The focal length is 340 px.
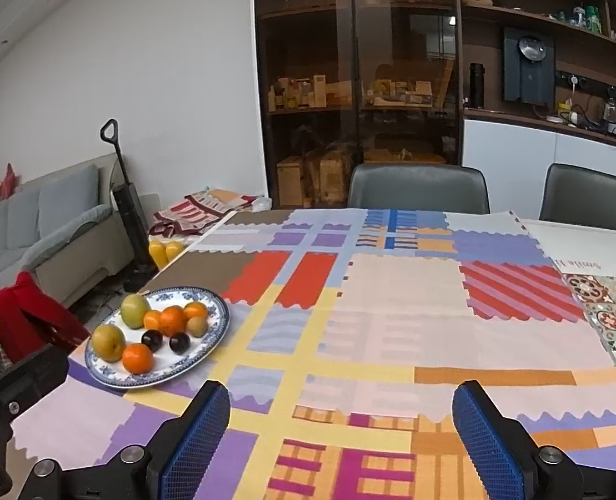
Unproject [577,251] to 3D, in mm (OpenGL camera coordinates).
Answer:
(564, 16, -561)

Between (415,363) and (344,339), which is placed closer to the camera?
(415,363)

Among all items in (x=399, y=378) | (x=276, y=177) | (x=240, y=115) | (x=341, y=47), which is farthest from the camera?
(x=240, y=115)

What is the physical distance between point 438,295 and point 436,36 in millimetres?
1257

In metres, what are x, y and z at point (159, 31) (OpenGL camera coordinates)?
(-0.912, 1.329, -1.615)

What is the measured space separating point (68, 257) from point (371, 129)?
1734 millimetres

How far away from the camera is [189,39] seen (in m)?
1.607

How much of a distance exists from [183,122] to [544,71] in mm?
1917

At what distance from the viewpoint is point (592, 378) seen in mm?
269

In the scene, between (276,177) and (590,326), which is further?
(276,177)

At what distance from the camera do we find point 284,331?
42.2cm

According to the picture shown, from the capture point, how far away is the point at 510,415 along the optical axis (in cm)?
25.8

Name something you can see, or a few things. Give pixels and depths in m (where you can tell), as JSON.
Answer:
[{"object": "upright vacuum", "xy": [128, 224], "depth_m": 1.943}, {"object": "white counter", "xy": [586, 157], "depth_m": 0.997}, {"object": "grey sofa", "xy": [31, 235]}, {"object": "tall dark glass-fronted cabinet", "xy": [356, 74]}]

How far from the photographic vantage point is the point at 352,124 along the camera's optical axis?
4.489 ft

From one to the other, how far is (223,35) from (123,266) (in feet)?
5.251

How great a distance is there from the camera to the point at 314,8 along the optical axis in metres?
1.178

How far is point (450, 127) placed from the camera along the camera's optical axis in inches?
50.26

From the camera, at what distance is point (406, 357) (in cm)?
35.5
